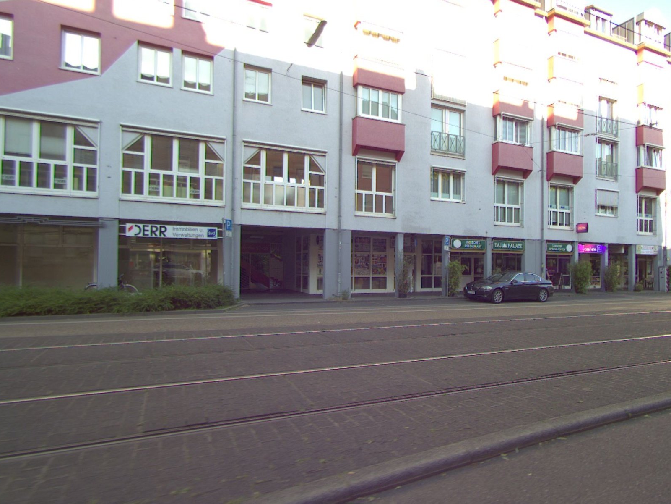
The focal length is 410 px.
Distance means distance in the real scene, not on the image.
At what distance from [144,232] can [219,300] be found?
3.92m

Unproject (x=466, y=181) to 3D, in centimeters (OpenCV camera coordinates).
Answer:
(699, -359, 2163)

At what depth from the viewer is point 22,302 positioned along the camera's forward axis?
1304 centimetres

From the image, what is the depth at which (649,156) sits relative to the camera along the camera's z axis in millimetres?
27517

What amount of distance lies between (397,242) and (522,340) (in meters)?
12.8

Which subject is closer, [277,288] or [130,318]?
[130,318]

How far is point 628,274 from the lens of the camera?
87.7 feet

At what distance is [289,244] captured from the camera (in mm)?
24758

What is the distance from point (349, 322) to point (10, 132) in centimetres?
1320

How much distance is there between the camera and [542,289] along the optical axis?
1999cm

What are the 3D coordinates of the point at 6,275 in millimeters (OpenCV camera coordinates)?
(-13335, 911, 17614)

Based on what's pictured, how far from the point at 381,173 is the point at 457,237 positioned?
17.5 ft

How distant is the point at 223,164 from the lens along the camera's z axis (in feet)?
55.8

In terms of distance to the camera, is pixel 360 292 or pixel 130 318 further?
pixel 360 292

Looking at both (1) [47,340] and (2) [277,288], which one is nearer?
(1) [47,340]

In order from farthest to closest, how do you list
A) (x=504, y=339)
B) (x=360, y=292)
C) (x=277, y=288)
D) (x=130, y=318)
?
(x=277, y=288), (x=360, y=292), (x=130, y=318), (x=504, y=339)

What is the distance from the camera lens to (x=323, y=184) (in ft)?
61.1

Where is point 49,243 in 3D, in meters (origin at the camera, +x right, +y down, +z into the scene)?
(-12.95, -0.35, 19.57)

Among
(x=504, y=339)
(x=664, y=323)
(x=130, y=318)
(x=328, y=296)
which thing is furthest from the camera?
(x=328, y=296)

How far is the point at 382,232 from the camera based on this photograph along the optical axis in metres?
23.0

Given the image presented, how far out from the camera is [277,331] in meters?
8.89

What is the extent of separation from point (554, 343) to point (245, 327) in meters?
6.77

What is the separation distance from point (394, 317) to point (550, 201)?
696 inches
